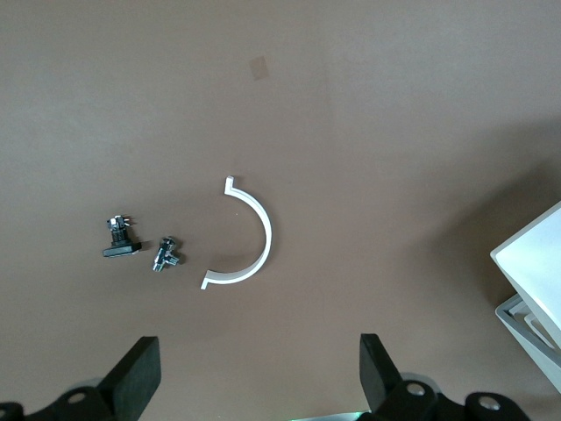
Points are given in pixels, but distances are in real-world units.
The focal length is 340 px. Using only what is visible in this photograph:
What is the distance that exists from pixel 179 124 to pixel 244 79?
120 millimetres

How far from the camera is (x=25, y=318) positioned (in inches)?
23.89

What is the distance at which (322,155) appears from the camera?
1.732ft

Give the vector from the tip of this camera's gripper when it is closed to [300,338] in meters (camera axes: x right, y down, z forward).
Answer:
(0.041, 0.161, 0.448)

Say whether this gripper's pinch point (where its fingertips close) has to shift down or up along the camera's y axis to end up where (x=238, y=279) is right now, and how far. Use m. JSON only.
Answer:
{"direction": "down", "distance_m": 0.047}

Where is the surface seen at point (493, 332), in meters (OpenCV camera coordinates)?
(0.379, 0.213, 0.606)

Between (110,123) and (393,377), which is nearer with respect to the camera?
(393,377)

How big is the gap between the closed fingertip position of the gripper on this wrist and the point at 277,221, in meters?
0.395

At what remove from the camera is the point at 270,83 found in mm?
501

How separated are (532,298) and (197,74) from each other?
53.6cm

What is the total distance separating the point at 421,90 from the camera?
50.2cm

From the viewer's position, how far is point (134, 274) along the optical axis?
0.583 metres

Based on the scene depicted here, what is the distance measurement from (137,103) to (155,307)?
1.129ft

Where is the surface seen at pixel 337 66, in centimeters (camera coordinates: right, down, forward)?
(7.9, -21.6, 49.4)

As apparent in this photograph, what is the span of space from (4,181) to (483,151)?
0.761 meters

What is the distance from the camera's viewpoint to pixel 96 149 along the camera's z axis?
1.734ft

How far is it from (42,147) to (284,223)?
40.0 centimetres

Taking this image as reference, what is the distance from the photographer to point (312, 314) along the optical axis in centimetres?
60.0

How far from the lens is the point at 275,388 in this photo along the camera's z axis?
64.1 cm

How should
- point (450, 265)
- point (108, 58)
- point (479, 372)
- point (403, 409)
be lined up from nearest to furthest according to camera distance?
1. point (403, 409)
2. point (108, 58)
3. point (450, 265)
4. point (479, 372)

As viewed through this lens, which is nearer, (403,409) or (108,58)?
(403,409)

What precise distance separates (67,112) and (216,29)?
0.859 ft

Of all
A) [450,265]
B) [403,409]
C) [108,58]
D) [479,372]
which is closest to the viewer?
[403,409]

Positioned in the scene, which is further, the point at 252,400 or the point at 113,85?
the point at 252,400

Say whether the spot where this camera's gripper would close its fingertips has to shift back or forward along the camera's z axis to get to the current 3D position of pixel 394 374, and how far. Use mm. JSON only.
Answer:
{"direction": "back", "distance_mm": 48}

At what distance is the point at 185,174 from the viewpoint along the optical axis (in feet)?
1.763

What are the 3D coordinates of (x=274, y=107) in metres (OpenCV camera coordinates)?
(-0.013, -0.161, 0.510)
